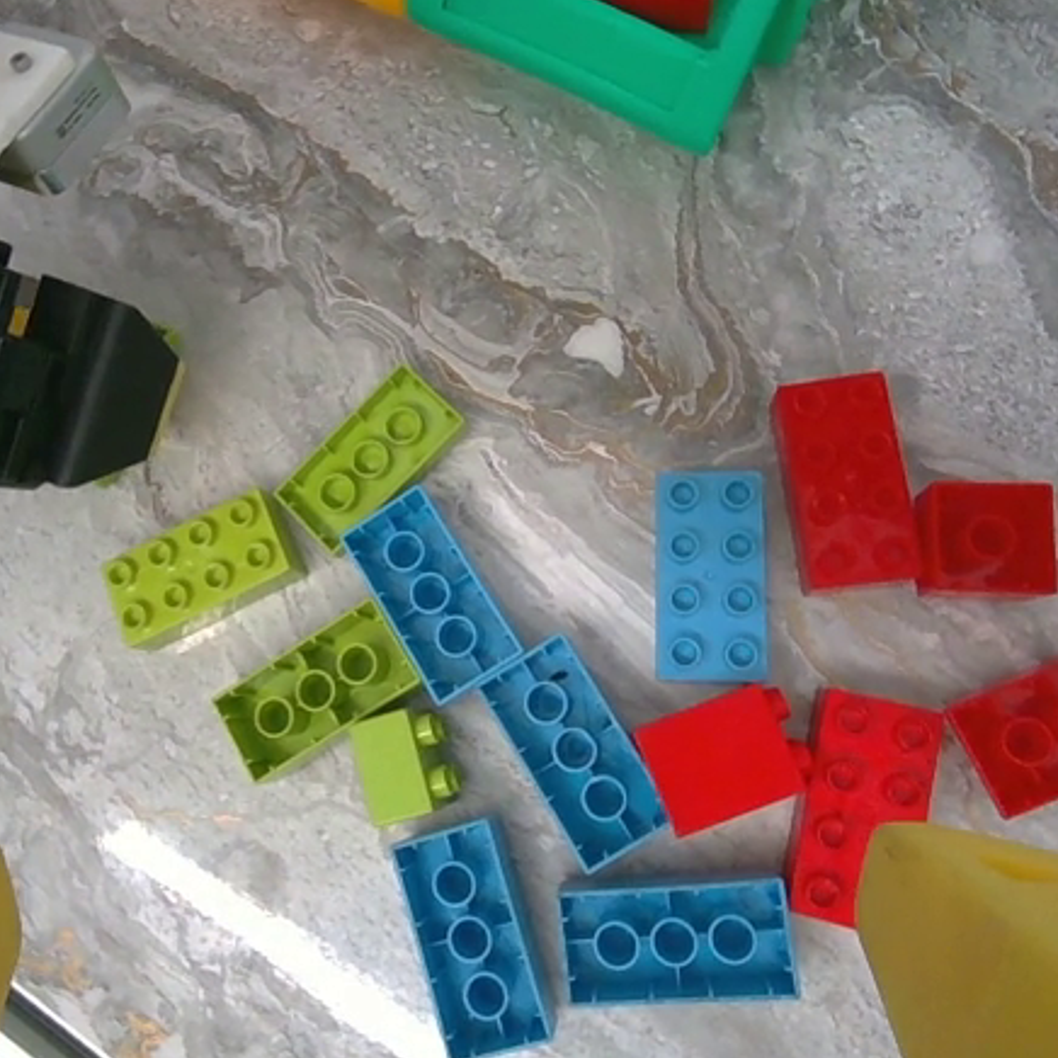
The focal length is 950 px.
Input: How wide must the gripper open to fit around the small blue brick at (x=457, y=882), in millimetres? Tell me briefly.
Output: Around 34 mm, I'd say.
Input: Along whichever side is longest, how long is the small blue brick at (x=457, y=882), in millimetres? Tell me briefly.
Output: 63 mm.
